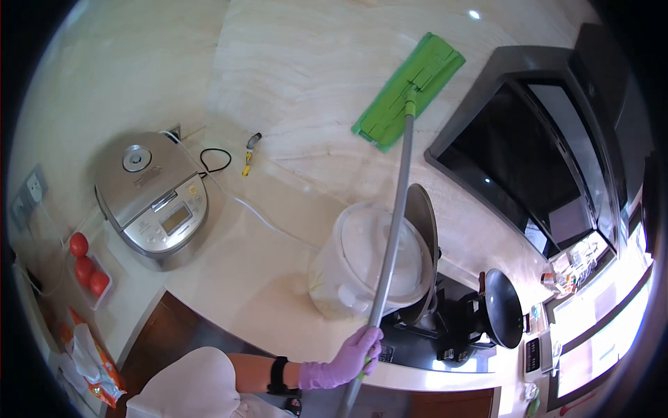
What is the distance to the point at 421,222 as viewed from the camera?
0.556m

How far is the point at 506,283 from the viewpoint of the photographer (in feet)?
2.383

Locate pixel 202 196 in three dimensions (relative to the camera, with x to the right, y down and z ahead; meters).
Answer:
(-0.304, -0.021, 0.431)

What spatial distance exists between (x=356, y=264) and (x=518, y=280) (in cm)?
119.7

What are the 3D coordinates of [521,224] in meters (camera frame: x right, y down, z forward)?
(1.699, 0.174, 1.366)

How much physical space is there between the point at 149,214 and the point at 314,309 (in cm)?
48.7

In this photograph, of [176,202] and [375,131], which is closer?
[176,202]

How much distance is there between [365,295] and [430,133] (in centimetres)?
50.5

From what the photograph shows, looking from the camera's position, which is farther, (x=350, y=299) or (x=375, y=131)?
(x=375, y=131)

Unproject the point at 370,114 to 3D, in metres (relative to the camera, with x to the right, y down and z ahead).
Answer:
(0.110, -0.266, 0.581)

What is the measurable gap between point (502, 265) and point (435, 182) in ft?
2.191

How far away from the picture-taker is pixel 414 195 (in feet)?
1.798

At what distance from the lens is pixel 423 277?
1.517 feet

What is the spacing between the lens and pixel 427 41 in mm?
404

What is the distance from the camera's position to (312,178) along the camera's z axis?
0.815 metres

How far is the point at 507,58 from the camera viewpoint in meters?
0.286

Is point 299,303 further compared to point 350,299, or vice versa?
point 299,303

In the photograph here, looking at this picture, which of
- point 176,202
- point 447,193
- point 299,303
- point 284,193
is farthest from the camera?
point 284,193

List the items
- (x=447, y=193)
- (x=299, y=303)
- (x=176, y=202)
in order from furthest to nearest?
(x=447, y=193), (x=299, y=303), (x=176, y=202)

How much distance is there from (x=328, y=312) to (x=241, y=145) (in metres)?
0.686

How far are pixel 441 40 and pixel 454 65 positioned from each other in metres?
0.078

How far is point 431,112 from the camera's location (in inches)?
21.47

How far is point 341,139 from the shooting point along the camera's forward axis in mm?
687
